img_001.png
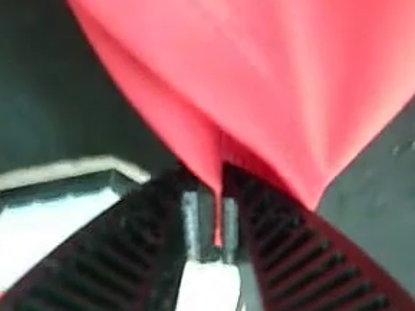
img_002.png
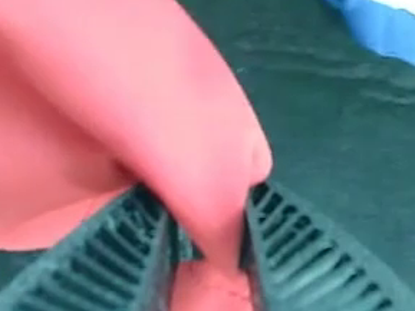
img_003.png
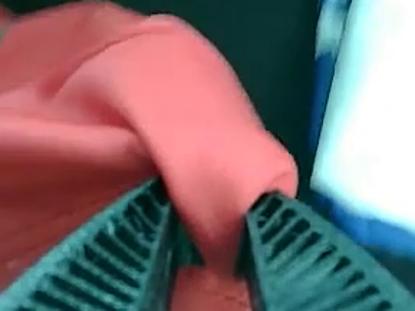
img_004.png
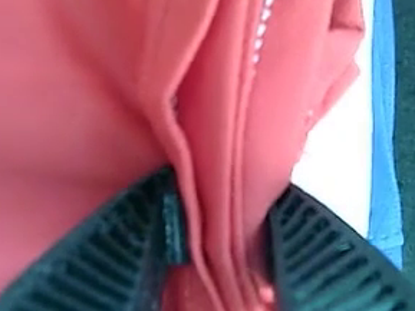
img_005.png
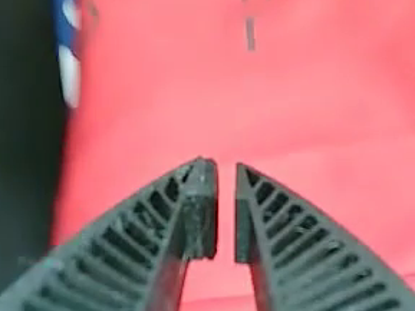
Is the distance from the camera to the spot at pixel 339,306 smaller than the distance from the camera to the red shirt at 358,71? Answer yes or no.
yes
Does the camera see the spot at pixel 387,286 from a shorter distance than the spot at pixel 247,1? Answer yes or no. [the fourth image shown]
yes
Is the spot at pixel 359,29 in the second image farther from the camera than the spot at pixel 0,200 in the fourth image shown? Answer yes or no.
yes
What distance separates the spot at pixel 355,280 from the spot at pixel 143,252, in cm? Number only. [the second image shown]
3.5
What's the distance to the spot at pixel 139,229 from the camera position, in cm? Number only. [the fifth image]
11.3
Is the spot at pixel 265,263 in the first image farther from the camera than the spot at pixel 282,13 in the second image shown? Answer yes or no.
no
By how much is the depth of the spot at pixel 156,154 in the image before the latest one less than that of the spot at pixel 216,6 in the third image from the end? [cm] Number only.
19.3
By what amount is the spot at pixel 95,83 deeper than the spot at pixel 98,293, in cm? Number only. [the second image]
2.3
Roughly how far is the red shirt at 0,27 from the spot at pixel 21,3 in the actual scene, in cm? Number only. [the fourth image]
0.7
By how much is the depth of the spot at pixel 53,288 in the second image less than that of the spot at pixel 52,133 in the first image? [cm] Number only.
13.2
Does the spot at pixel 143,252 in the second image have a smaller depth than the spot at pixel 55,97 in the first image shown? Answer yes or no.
yes
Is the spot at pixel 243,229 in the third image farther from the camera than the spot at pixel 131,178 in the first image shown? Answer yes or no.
no
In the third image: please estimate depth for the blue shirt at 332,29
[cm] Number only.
32.4
